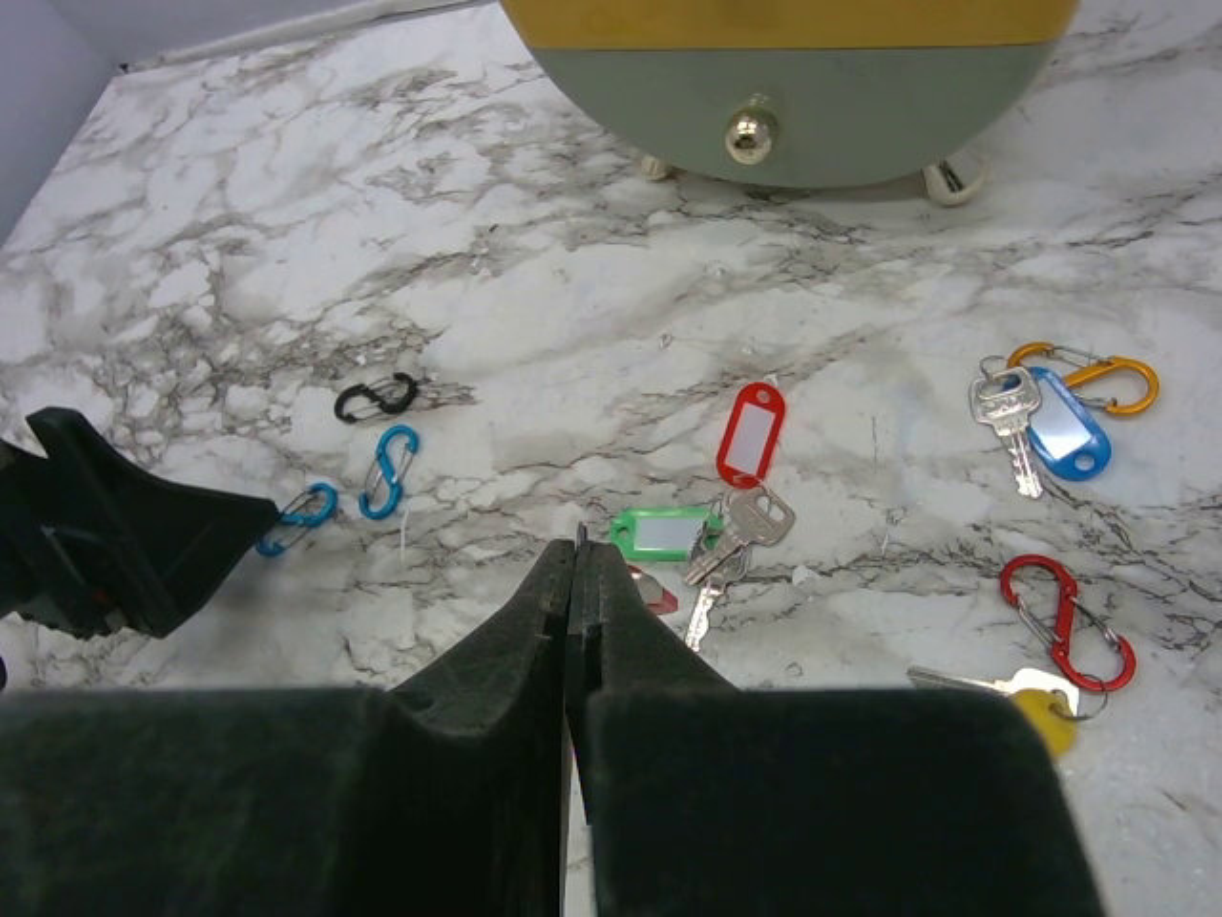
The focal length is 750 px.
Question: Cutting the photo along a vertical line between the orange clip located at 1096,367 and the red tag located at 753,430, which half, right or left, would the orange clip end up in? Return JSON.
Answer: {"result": "right"}

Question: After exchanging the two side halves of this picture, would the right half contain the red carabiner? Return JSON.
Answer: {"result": "no"}

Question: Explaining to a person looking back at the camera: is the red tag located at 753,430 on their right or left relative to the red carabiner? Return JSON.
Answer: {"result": "right"}

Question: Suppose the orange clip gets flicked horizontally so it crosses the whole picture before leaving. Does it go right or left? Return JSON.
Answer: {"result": "left"}

